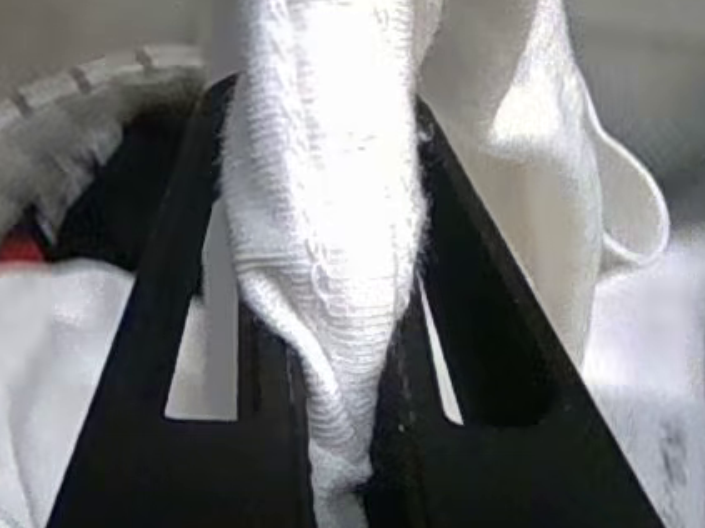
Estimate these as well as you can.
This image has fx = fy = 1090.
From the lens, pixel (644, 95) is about 1.012 m away.
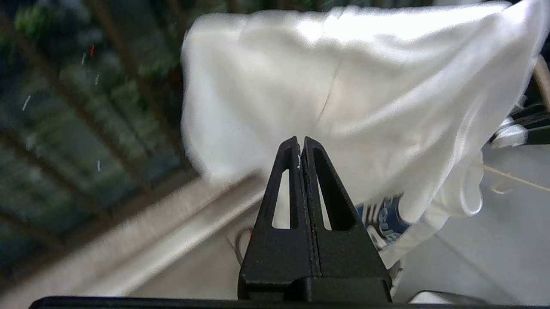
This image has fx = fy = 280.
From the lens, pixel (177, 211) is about 0.824 m away.
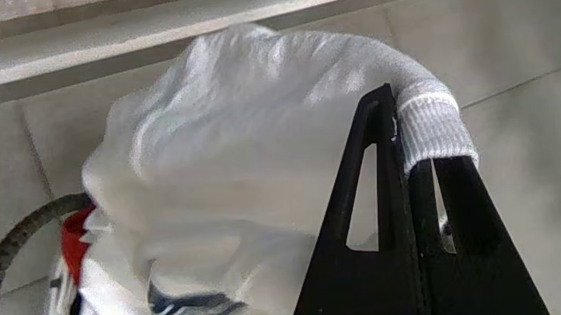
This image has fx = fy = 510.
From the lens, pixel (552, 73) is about 0.976 m away.
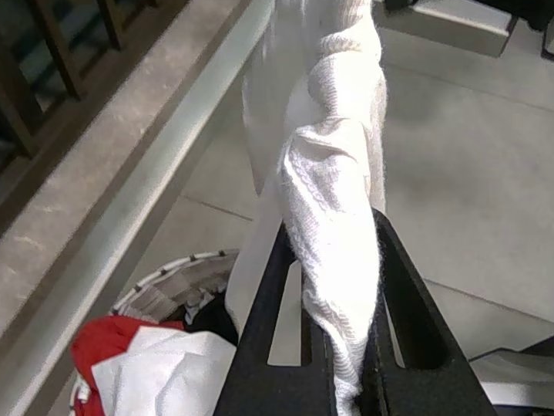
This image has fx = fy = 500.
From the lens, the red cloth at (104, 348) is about 0.543 m away.
